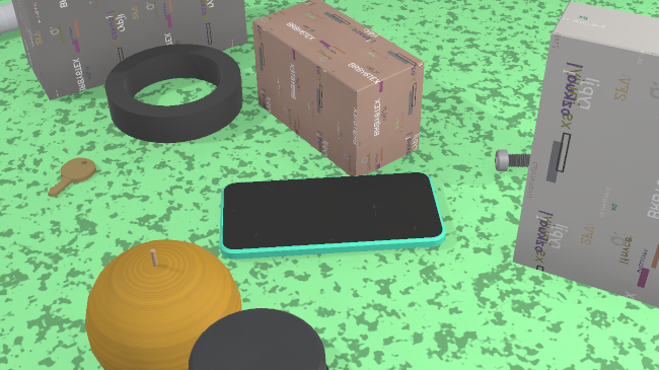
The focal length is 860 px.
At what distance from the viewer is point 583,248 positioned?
509 millimetres

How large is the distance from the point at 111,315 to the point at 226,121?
258mm

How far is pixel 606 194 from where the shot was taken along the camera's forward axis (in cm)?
47.9

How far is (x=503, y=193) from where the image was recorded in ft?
1.944

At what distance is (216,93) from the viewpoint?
64.8cm

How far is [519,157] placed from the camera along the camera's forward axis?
23.82 inches

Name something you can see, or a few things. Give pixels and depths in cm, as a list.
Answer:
- key (73, 173): 60.8 cm
- box (629, 148): 45.5 cm

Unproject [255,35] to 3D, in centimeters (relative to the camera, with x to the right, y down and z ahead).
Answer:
(-5.5, -11.1, 63.6)

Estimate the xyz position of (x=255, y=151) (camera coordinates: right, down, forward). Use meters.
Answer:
(-0.054, -0.025, 0.632)

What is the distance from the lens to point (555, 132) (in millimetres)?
470

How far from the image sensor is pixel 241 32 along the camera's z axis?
744 mm

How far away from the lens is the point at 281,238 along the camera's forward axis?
547mm
